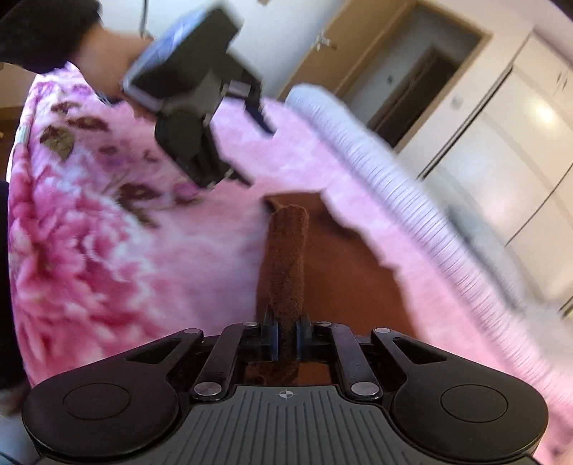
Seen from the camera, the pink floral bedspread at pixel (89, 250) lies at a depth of 167 mm.
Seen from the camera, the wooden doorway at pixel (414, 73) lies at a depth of 2431 mm.
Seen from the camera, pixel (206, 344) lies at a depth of 84 mm.
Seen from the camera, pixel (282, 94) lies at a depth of 1607 mm.
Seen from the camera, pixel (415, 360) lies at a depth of 71 mm.
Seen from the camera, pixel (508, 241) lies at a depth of 1551 mm.
